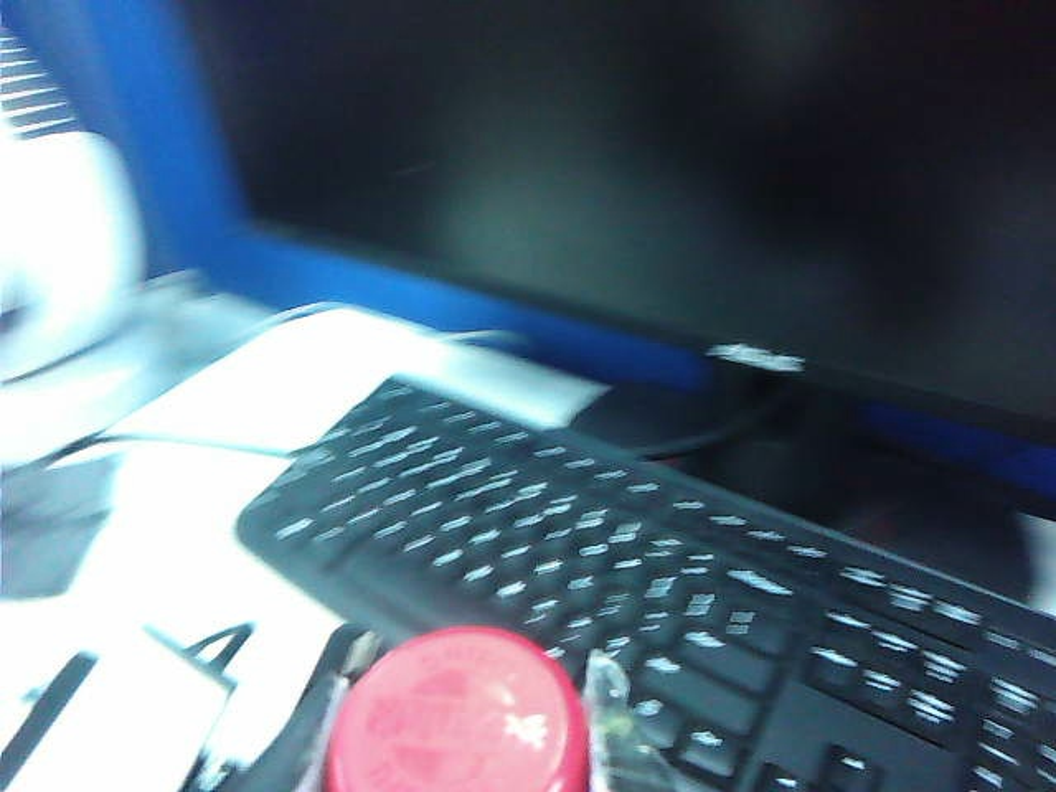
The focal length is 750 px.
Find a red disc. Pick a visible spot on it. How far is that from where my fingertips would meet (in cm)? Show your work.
Where the fingertips would meet: at (467, 685), depth: about 9.6 cm
Red disc: at (457, 713), depth: about 8.8 cm
Ahead = object depth - fingertip depth = 8.8 - 9.6 = -0.8 cm
Right of the fingertips: about 0.0 cm
Down from the fingertips: about 0.0 cm
Total distance = sqrt(ahead^2 + right^2 + down^2) = sqrt((-0.8)^2 + 0.0^2 + 0.0^2) = 0.8 cm
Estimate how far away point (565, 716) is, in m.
0.09
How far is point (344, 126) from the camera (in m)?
0.36
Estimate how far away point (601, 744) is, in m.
0.09
